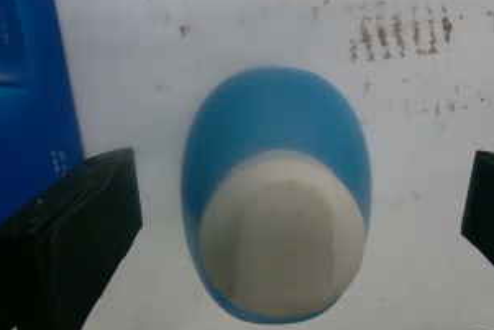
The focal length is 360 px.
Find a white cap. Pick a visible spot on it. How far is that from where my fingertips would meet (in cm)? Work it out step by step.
Where the fingertips would meet: at (294, 161), depth ≈ 11.4 cm
White cap: at (283, 235), depth ≈ 6.0 cm
Forward = object depth - fingertip depth = 6.0 - 11.4 = -5.4 cm
Right of the fingertips ≈ -0.6 cm
Down from the fingertips ≈ 0.9 cm
Total distance = √(forward² + right² + down²) = √((-5.4)² + (-0.6)² + 0.9²) = 5.5 cm
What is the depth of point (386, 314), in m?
0.279
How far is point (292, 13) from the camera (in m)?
0.243
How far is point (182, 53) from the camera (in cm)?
24.6
